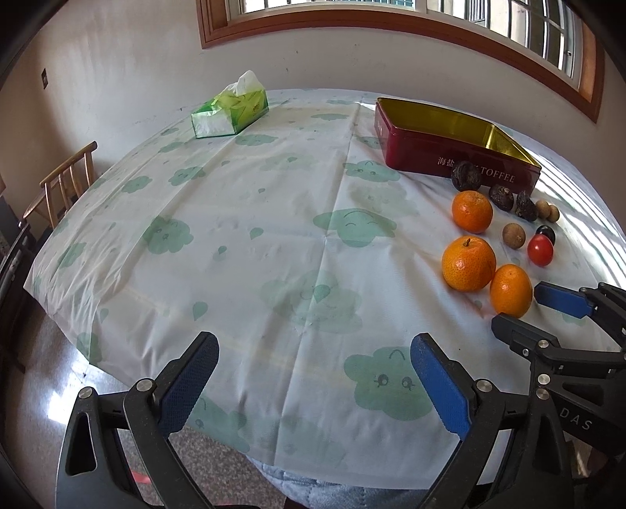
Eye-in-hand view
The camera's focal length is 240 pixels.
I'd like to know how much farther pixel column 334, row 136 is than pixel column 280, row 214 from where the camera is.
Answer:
109 mm.
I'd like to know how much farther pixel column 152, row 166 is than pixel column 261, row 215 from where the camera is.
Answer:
105 mm.
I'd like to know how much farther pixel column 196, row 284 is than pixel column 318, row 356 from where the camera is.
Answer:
33 mm.
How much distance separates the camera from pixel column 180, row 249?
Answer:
188 mm.
